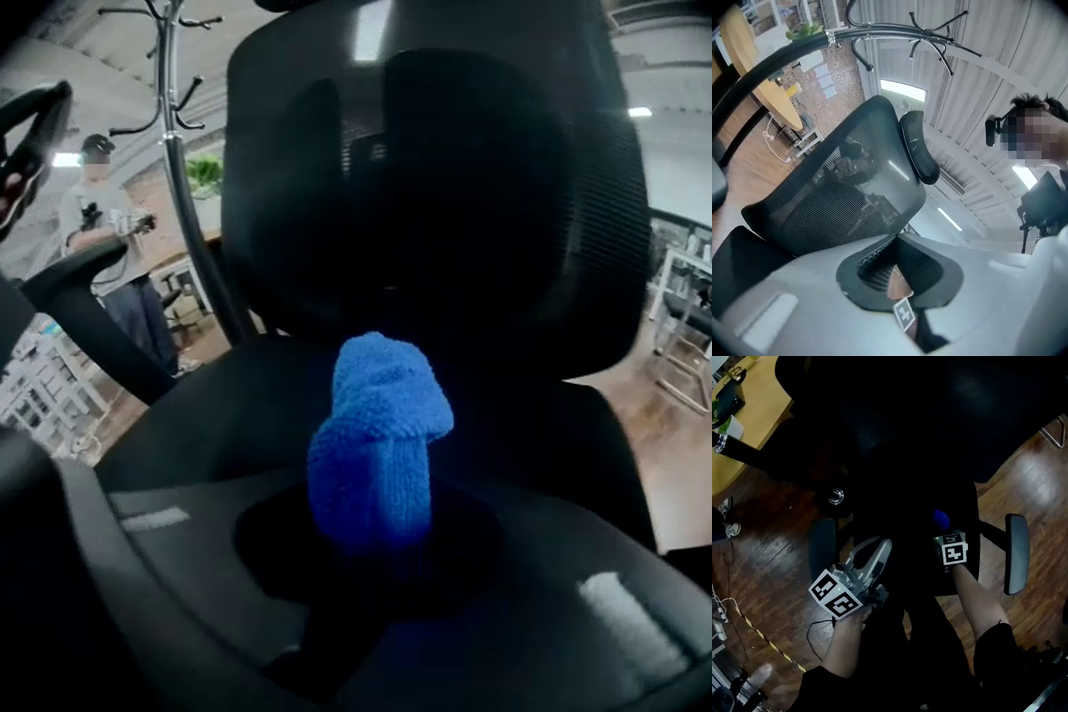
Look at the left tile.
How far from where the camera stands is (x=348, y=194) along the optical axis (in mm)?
147

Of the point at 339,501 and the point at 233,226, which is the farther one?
the point at 233,226

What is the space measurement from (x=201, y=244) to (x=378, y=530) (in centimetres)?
59.8

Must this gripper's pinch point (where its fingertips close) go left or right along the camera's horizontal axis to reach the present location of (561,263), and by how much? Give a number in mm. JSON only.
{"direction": "right", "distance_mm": 139}

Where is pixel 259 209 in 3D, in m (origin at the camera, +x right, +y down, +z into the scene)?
(-0.106, -0.156, 0.191)

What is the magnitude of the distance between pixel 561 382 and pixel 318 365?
0.835 feet

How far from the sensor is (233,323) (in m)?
0.528

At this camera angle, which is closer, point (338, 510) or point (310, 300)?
point (338, 510)

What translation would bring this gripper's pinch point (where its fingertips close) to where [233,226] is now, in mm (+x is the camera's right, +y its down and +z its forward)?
(-157, -210, 111)

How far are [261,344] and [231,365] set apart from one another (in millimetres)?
48

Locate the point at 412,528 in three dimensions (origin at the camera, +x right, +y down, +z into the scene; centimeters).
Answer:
(1.9, 6.2, 6.1)

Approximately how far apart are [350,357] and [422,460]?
51 millimetres

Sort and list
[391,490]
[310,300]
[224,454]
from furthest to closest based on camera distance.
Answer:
[310,300]
[224,454]
[391,490]

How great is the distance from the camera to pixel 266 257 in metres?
0.228

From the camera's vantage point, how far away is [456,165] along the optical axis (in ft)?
0.327

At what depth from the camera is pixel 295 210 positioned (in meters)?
0.176

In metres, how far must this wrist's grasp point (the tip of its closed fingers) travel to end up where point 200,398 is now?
0.231

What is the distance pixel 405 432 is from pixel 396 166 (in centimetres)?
17.0

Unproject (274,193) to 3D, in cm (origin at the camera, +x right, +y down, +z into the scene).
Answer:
(-8.3, -16.0, 17.2)

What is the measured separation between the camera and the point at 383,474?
0.207 feet

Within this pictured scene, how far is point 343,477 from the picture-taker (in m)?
0.066

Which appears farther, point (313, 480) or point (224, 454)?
point (224, 454)

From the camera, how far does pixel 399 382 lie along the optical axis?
78 millimetres

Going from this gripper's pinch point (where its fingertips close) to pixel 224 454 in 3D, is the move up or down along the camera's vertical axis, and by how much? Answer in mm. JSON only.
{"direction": "down", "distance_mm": 37}

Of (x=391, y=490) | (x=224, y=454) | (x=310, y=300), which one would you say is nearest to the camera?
(x=391, y=490)

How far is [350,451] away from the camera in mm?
66

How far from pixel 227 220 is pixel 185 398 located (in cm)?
23.0
